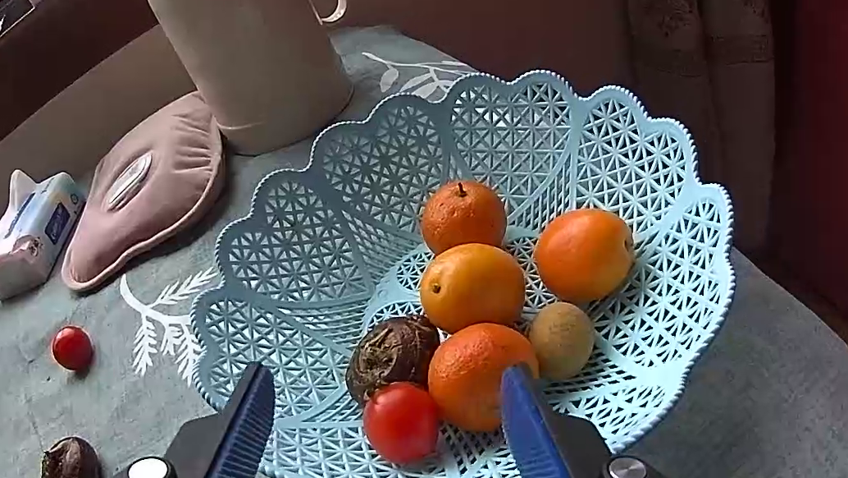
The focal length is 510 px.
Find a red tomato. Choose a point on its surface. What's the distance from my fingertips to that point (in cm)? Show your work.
Where the fingertips would meet: pixel (387, 387), depth: about 12.9 cm
Red tomato: pixel (399, 418), depth: about 15.9 cm
Ahead = object depth - fingertip depth = 15.9 - 12.9 = 3.0 cm
Right of the fingertips: about 0.4 cm
Down from the fingertips: about 1.9 cm
Distance = sqrt(ahead^2 + right^2 + down^2) = sqrt(3.0^2 + 0.4^2 + 1.9^2) = 3.6 cm
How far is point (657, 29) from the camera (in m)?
0.698
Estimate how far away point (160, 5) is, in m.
0.332
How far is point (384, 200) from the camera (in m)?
0.272
